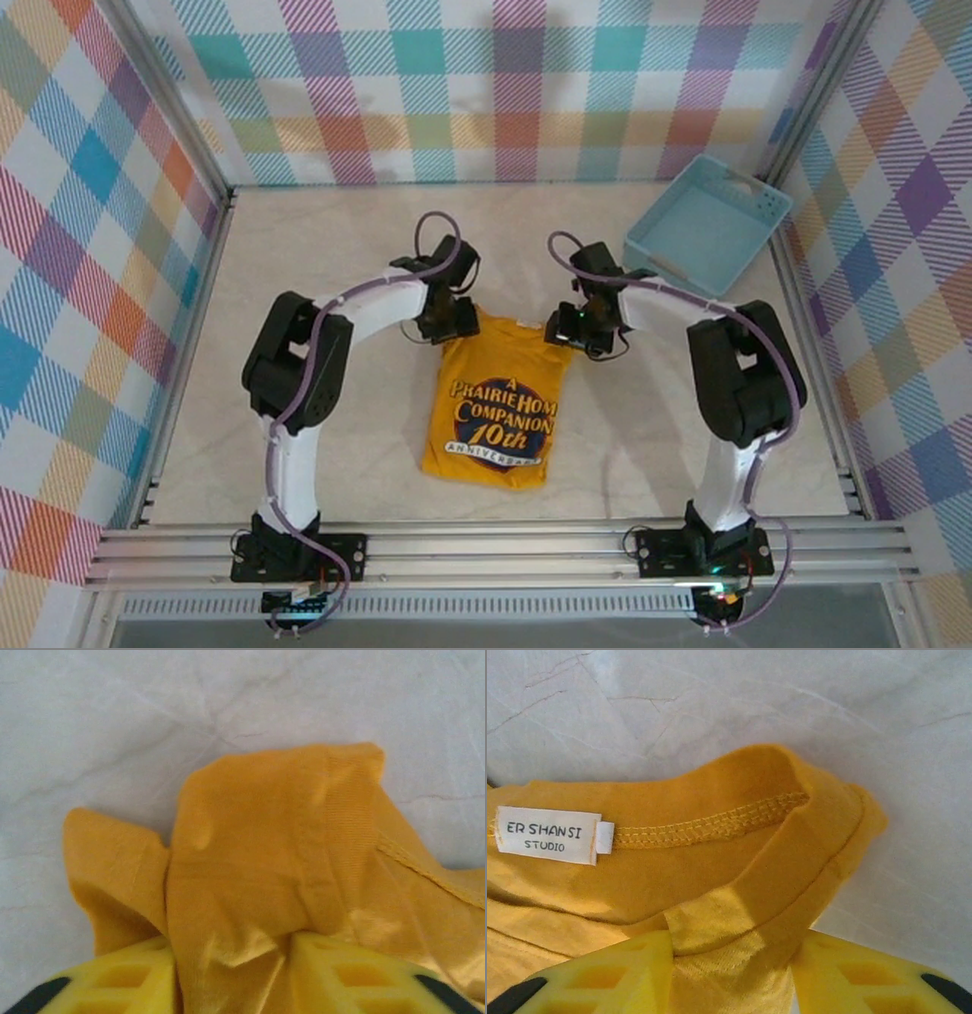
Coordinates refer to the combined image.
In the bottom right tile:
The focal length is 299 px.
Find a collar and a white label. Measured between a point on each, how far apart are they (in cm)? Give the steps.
Collar: at (737, 820), depth ~ 8.8 cm
White label: at (547, 834), depth ~ 9.9 cm
Gap in the image plane ~ 6.3 cm
Depth gap = 9.9 - 8.8 = 1.1 cm
Total distance = sqrt(gap in the image plane**2 + depth gap**2) = sqrt(6.3**2 + 1.1**2) = 6.4 cm
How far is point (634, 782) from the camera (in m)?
0.108
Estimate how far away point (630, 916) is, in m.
0.100
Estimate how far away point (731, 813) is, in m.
0.089
